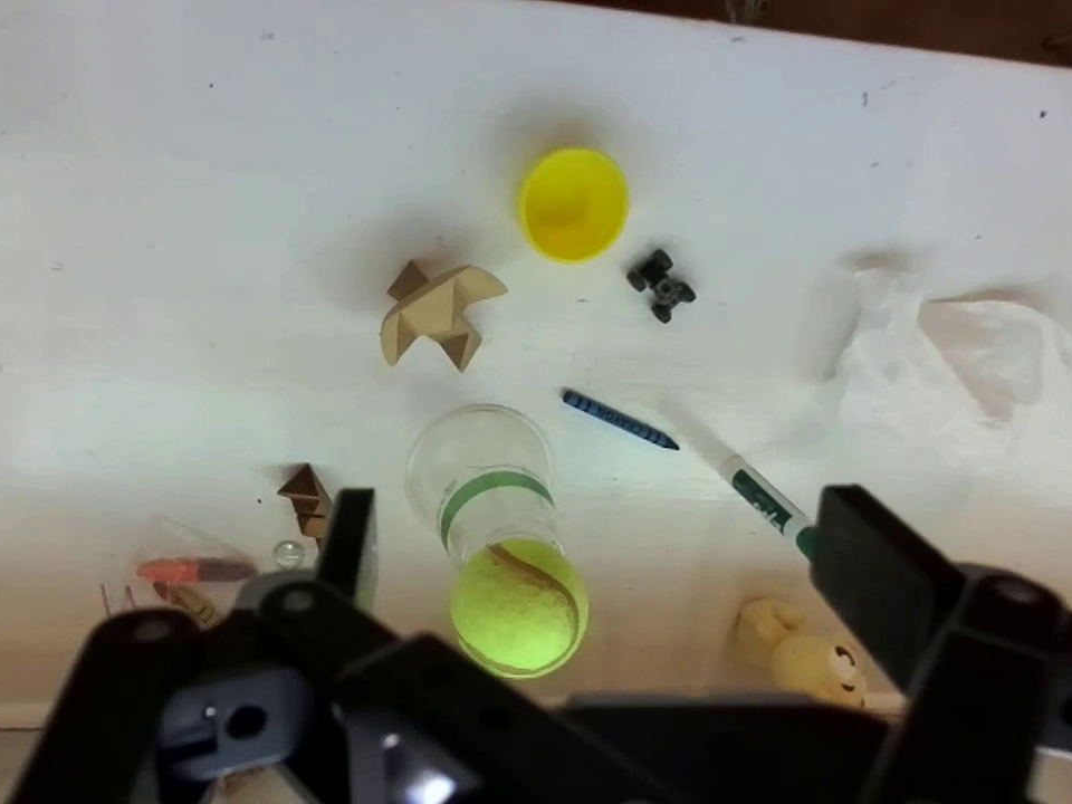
distance camera the tennis ball at [517, 593]
Report lengths in millimeters. Leave out the unit. 360
Planning a pinch grasp on the tennis ball at [517, 593]: how wide is it (millimeters)? Leave out the unit. 60
How wide do my fingers need to spread to hold the yellow cup at [572, 191] (millimeters)? Leave out the unit. 57
